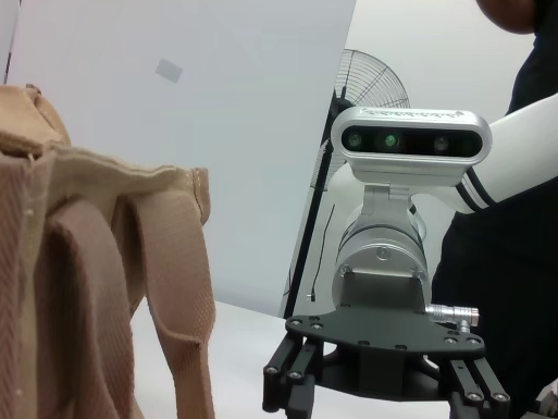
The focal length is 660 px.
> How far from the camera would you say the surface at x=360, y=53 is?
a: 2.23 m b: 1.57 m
a
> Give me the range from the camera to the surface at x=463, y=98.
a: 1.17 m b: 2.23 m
b
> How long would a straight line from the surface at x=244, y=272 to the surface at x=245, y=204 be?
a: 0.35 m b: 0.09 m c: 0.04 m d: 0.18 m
b
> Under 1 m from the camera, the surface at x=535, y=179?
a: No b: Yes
b
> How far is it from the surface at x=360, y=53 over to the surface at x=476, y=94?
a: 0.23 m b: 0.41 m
b
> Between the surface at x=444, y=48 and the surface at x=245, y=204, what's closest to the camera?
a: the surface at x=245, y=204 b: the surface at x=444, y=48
a
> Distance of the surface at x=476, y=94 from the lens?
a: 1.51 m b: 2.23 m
b
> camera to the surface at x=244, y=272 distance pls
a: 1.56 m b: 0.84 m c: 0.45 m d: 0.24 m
b
